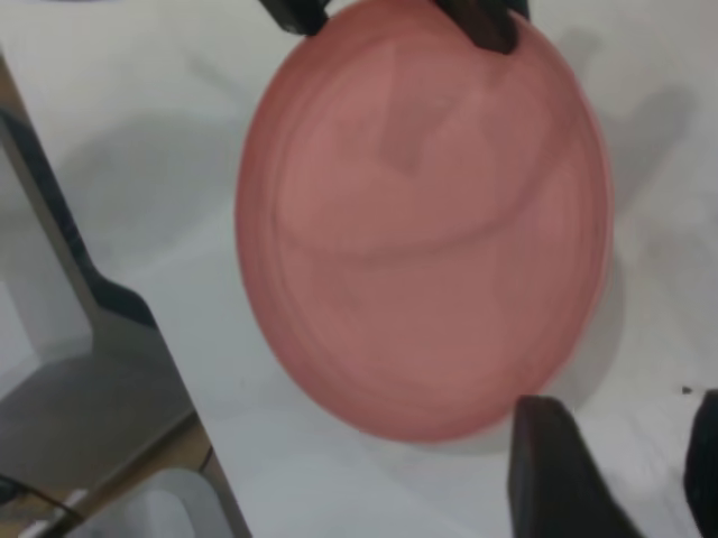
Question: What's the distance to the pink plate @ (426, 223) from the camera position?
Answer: 342 mm

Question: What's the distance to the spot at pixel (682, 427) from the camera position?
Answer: 342 mm

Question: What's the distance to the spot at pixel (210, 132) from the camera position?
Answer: 518 mm

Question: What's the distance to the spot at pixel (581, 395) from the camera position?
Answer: 363 mm

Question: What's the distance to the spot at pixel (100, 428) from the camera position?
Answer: 1204 mm

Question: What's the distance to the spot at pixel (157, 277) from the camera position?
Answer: 488 mm

